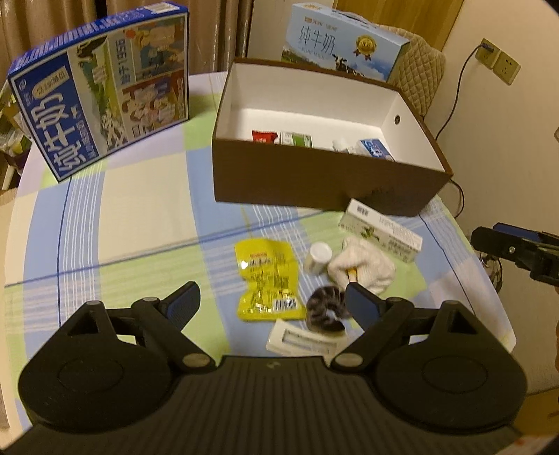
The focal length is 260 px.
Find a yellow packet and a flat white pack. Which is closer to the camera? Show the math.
Yellow packet: at (267, 280), depth ≈ 30.3 cm
Flat white pack: at (300, 340), depth ≈ 25.7 cm
Comparison: 25.7 < 30.3
Closer to the camera: flat white pack
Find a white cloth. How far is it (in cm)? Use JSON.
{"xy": [363, 264], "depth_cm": 29.3}
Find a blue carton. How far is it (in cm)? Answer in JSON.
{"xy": [376, 149], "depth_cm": 44.3}
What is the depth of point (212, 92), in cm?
52.2
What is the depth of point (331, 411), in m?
0.043
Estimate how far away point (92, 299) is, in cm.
26.3
